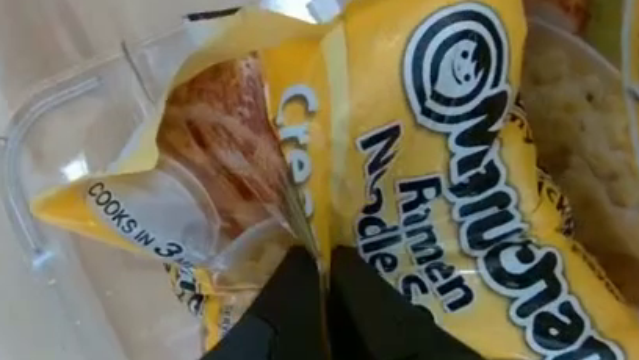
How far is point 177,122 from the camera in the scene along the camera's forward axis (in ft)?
0.333

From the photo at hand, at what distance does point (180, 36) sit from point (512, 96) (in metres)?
0.086

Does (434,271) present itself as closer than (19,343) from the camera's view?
Yes

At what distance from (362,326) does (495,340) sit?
52mm

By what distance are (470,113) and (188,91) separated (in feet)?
0.183

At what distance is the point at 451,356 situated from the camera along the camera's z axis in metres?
0.062

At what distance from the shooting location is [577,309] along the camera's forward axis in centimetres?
11.4

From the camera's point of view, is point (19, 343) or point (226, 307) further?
point (19, 343)

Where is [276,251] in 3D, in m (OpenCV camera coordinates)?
(-0.009, 0.015, 0.103)

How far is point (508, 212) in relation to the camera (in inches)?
4.38

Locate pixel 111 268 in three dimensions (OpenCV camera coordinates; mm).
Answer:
(-61, 26, 142)

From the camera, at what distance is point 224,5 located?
0.136m

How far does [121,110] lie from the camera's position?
0.137 m

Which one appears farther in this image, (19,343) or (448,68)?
(19,343)

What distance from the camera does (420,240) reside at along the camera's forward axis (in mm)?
109

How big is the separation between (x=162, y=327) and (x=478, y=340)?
8.8cm

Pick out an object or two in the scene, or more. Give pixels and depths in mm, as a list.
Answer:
- yellow packets (490, 198): 110 mm

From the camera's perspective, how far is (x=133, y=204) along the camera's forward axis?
102 mm
